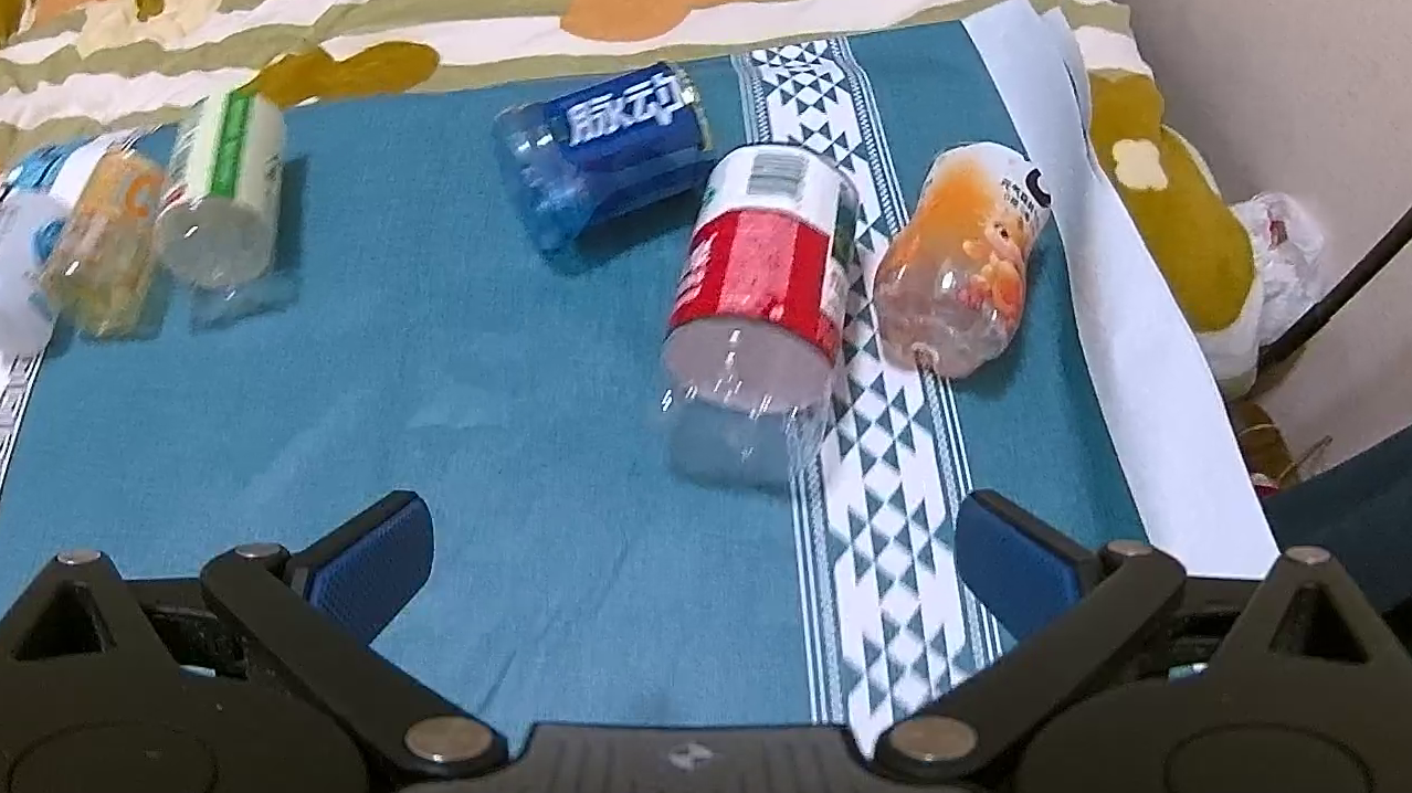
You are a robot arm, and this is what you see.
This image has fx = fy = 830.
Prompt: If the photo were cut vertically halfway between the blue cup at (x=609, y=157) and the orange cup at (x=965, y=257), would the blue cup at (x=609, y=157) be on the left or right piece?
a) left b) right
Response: a

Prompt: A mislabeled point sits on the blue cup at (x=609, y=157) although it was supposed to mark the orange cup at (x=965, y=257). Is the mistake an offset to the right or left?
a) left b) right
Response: a

